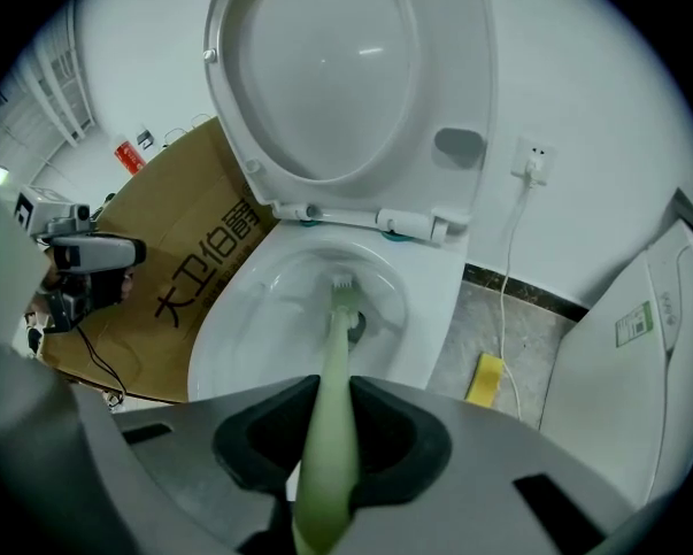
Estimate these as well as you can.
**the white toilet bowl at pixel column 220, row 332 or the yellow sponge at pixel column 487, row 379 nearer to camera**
The white toilet bowl.

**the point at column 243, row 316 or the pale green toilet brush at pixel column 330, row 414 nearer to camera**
The pale green toilet brush at pixel column 330, row 414.

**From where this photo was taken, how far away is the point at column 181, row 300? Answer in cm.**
Approximately 29.0 cm.

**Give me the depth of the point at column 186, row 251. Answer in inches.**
Approximately 11.3 in.

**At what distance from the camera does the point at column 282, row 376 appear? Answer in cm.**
Approximately 30.8 cm.

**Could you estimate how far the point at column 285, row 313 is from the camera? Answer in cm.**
Approximately 35.9 cm.

